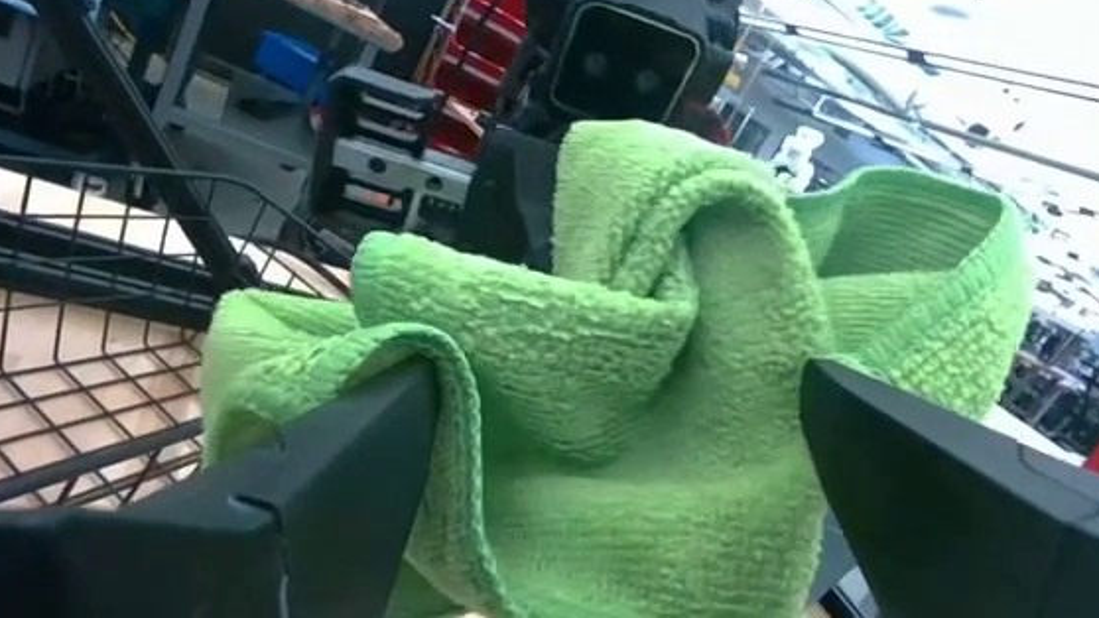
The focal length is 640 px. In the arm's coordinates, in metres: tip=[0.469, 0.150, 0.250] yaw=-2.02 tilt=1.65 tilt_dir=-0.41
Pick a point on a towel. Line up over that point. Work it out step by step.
Towel: at (599, 321)
Spot straight below the gripper: (620, 386)
Gap right in the picture ~ -0.008 m
Gap up in the picture ~ -0.004 m
Picture right, in the arm's axes = (cos(yaw), sin(yaw)) = (cos(-2.02), sin(-2.02)) = (-0.434, -0.901)
Picture up, in the arm's axes = (-sin(yaw), cos(yaw)) = (0.901, -0.434)
Move = gap right * picture right + gap up * picture up = -0.008 * (-0.434, -0.901) + (-0.004) * (0.901, -0.434) = (0.000, 0.009) m
Goal = tip + move = (0.469, 0.150) + (0.000, 0.009) = (0.469, 0.159) m
Length of the move = sqrt(0.000**2 + 0.009**2) = 0.009 m
Lined up to begin with (within 0.02 m)? 0.009 < 0.02, so yes
